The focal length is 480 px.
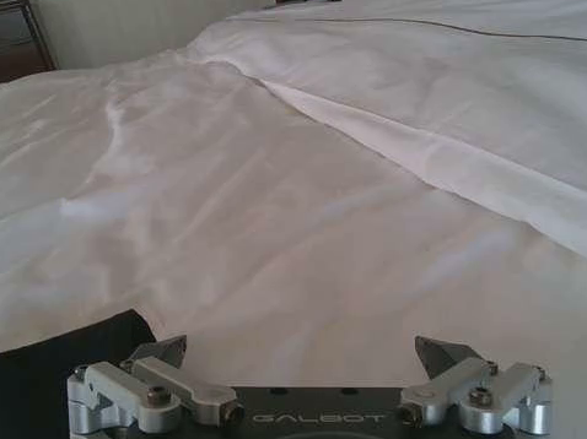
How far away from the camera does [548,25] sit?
1.564ft

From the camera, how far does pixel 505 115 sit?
13.26 inches

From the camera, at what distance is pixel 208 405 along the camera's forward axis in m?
0.120

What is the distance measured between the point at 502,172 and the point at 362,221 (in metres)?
0.093

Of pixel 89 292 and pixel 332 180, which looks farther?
pixel 332 180

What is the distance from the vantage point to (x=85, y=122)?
0.756 metres

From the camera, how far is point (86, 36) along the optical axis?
3122mm

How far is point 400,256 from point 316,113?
0.957 ft

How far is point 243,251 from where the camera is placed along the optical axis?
329 millimetres

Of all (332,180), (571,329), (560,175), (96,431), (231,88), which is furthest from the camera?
(231,88)

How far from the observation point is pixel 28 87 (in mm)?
1214

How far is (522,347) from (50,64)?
302.8cm

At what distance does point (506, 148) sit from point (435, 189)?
5.8cm

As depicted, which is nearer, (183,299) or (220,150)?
(183,299)

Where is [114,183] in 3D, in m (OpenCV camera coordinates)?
(-0.180, -0.036, 0.479)

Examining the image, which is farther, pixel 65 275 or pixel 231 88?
pixel 231 88

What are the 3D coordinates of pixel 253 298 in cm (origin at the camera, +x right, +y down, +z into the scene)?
(-2.4, 4.8, 28.7)

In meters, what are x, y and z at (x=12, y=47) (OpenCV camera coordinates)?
(-1.523, -0.937, 2.576)

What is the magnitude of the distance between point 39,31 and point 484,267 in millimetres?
2990

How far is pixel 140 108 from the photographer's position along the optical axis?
2.462ft

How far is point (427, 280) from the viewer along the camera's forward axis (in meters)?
0.271

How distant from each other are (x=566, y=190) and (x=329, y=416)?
21.1cm

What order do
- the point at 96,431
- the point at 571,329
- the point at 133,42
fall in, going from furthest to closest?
the point at 133,42 → the point at 571,329 → the point at 96,431
